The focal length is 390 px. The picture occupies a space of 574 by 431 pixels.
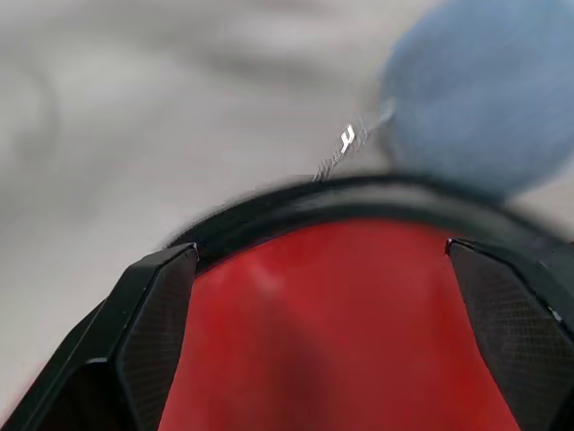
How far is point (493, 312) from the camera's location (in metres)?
0.082

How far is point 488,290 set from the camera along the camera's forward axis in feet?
0.275

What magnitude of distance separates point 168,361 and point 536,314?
0.229ft

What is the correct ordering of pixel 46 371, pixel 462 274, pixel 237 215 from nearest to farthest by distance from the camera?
pixel 46 371 < pixel 462 274 < pixel 237 215

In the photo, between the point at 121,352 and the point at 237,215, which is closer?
the point at 121,352

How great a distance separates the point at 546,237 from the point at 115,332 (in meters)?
0.138

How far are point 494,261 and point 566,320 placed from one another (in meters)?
0.020

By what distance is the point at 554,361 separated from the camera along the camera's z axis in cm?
6.3

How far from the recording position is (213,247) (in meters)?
0.129

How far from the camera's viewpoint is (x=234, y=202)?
0.483ft

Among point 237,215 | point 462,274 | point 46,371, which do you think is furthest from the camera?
point 237,215

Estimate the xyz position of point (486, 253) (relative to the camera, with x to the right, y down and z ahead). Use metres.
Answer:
(0.044, 0.008, 0.085)

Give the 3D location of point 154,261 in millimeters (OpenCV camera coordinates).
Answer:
(-28, 10, 80)

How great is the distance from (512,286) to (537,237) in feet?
0.237

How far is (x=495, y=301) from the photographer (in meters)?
0.081

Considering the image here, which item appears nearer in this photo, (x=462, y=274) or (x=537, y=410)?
(x=537, y=410)

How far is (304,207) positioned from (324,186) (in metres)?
0.012

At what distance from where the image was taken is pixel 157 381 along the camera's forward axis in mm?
71

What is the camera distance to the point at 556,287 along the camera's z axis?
7.0 centimetres

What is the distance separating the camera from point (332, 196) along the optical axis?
14.3 centimetres

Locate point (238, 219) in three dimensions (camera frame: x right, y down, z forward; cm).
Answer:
(-1.7, 0.2, 13.8)

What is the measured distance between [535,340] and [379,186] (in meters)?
0.086
